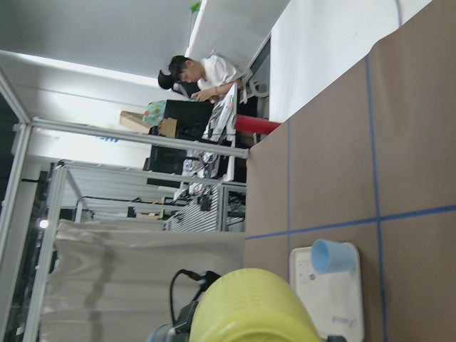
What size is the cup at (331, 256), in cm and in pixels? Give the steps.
True size ≈ 10.3 cm
Edges: (311, 256), (357, 256)
Size in the image = 357 − 311 = 46 px
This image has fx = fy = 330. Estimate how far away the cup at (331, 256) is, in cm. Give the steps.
Distance = focal length × true size ÷ size in the image = 330 × 10.3 ÷ 46 = 73.9 cm
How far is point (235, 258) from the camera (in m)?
1.983
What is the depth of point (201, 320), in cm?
24.6
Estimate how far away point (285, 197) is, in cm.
112.6
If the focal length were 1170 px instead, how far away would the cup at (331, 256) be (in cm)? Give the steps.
Distance = focal length × true size ÷ size in the image = 1170 × 10.3 ÷ 46 = 262.0 cm
